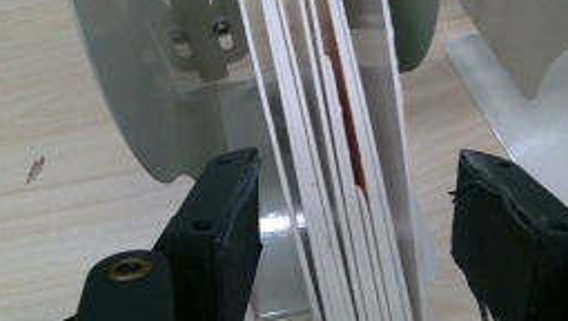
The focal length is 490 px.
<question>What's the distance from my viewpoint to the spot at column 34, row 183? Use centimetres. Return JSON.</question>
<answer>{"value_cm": 25.3}</answer>
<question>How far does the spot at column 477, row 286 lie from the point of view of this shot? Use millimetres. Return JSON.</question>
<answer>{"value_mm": 94}</answer>
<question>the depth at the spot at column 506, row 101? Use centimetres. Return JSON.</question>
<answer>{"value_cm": 25.7}</answer>
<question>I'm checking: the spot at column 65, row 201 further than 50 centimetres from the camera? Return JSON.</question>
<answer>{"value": false}</answer>
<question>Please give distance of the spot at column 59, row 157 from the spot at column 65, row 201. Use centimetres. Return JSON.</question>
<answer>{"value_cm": 2.8}</answer>
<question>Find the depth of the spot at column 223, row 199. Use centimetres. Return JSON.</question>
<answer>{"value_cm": 8.6}</answer>
